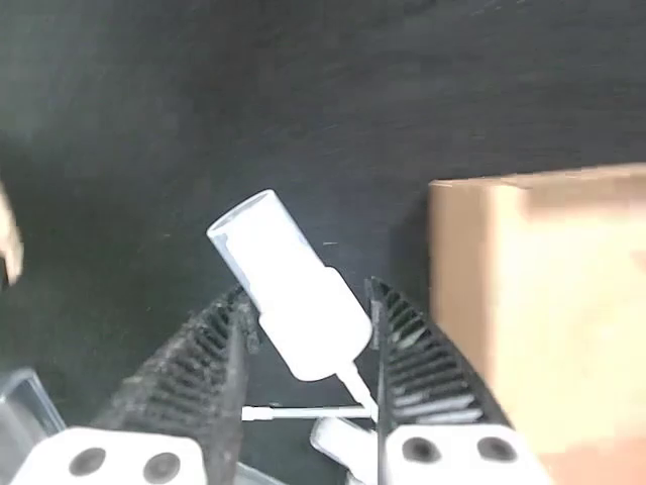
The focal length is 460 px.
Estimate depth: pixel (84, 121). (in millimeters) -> 175
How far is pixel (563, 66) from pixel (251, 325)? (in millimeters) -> 188
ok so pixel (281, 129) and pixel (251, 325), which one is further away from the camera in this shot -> pixel (281, 129)
